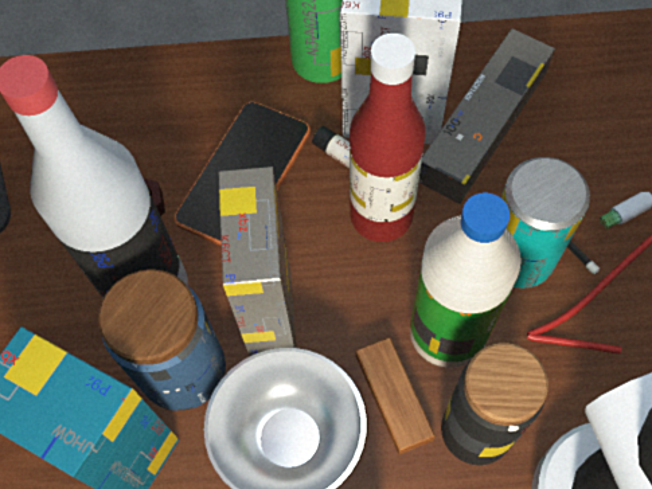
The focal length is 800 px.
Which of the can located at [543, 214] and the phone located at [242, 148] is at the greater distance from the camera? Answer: phone
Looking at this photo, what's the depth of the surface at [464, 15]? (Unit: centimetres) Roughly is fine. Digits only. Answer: 184
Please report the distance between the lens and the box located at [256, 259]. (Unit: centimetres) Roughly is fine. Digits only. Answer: 54
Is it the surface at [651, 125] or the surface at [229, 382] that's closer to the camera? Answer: surface at [229, 382]
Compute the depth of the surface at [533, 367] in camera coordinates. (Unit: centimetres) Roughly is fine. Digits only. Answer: 54
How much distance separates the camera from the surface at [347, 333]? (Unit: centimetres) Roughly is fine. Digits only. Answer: 71
